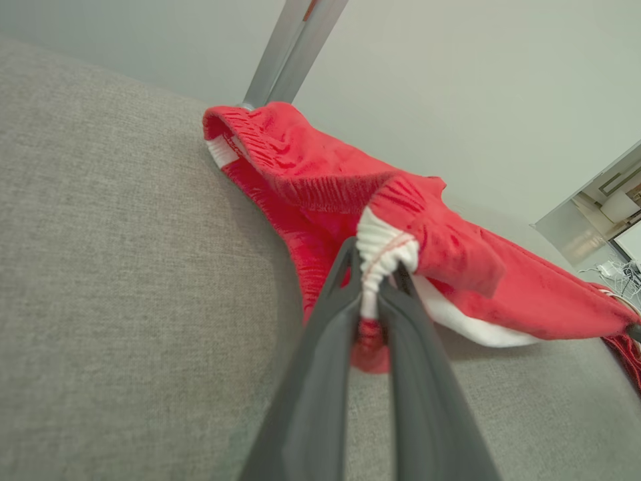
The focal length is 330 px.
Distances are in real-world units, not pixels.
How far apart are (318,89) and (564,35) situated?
49.0cm

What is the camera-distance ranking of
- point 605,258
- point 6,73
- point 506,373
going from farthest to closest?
point 605,258
point 506,373
point 6,73

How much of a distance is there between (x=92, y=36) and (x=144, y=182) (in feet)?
1.39

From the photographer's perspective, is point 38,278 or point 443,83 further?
point 443,83

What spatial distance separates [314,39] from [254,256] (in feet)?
1.51

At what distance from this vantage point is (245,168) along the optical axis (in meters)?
0.20

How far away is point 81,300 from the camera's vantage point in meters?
0.12

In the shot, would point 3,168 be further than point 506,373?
No

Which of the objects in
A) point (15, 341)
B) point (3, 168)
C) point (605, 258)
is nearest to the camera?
point (15, 341)

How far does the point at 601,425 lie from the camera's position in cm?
23.7

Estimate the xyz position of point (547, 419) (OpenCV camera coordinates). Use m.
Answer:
(0.155, 0.123, 0.206)

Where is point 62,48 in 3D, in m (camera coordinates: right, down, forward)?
(-0.344, -0.256, 0.448)

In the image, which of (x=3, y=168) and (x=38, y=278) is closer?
(x=38, y=278)

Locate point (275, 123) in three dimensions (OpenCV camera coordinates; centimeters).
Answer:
(-2.6, -7.0, 19.7)

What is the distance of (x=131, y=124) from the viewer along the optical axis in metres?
0.20

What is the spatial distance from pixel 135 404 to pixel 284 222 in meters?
0.10

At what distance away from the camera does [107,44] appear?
1.496ft

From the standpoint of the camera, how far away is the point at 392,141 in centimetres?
68.3

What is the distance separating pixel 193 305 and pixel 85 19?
493 mm

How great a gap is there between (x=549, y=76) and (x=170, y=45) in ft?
2.34

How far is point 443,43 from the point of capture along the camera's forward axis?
53.5cm

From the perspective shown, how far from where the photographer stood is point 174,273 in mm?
147

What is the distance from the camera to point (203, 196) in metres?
0.19
